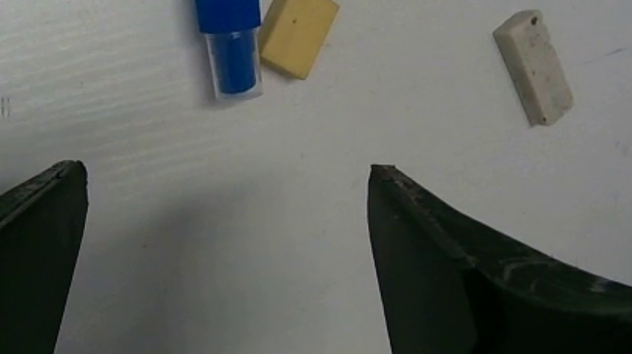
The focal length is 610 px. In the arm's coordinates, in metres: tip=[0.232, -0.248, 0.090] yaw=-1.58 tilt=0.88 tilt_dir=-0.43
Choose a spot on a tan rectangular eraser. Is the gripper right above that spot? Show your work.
Tan rectangular eraser: at (299, 17)
Going straight down, the gripper lands at: (138, 135)
Gap right in the picture ≈ 0.058 m
Gap up in the picture ≈ 0.043 m
Picture right, in the arm's axes = (cos(yaw), sin(yaw)) = (cos(-1.58), sin(-1.58)) = (-0.009, -1.000)
Picture up, in the arm's axes = (-sin(yaw), cos(yaw)) = (1.000, -0.009)
Move = gap right * picture right + gap up * picture up = 0.058 * (-0.009, -1.000) + 0.043 * (1.000, -0.009) = (0.042, -0.058) m
New position = tip + move = (0.232, -0.248) + (0.042, -0.058) = (0.274, -0.306) m
Length of the move = sqrt(0.042^2 + (-0.058)^2) = 0.072 m
Lined up (within 0.02 m)? 0.072 >= 0.02, so no
